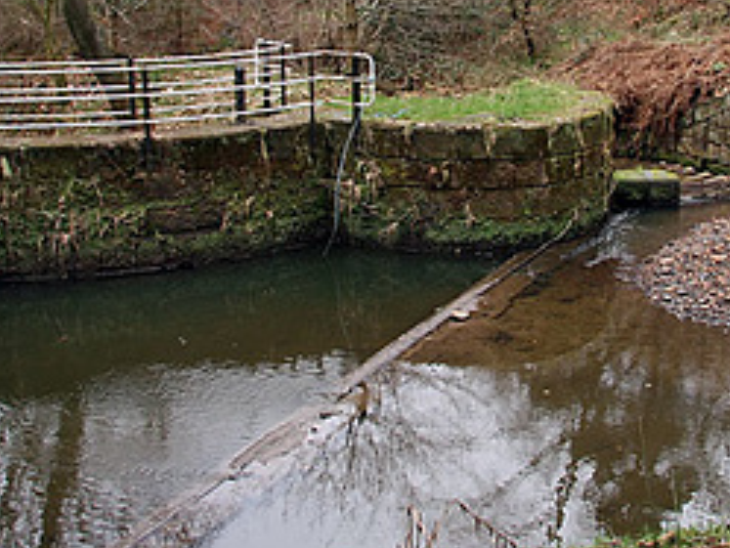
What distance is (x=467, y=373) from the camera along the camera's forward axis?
890 centimetres

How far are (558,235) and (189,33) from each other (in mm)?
10134

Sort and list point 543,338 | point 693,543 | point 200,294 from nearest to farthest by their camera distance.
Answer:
point 693,543 < point 543,338 < point 200,294

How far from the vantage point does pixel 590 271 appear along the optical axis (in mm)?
11325

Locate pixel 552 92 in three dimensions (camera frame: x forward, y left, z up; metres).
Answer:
(13.59, -2.55, 2.46)

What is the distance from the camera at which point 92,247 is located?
12420 millimetres

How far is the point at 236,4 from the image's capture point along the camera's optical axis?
18806 mm

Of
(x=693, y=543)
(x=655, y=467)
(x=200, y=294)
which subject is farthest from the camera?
(x=200, y=294)

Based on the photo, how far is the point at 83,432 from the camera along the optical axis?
8.75 metres

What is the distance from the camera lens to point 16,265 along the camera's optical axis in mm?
12382

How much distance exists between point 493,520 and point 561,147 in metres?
6.50

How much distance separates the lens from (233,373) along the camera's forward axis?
9.77 metres

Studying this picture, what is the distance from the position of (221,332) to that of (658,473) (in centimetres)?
519

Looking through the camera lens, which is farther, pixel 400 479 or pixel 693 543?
pixel 400 479

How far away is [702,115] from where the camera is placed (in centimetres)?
1594

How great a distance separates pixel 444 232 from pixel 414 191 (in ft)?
2.02

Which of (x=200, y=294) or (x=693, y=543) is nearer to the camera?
(x=693, y=543)

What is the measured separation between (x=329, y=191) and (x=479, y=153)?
2.04m

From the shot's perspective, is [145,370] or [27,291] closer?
[145,370]

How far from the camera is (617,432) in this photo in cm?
765

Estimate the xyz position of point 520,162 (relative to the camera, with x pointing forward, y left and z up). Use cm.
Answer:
(1217, -187, 134)

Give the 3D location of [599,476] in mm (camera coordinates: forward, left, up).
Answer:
(7094, -1618, -1374)

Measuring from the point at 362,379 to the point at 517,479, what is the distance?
2.18 m
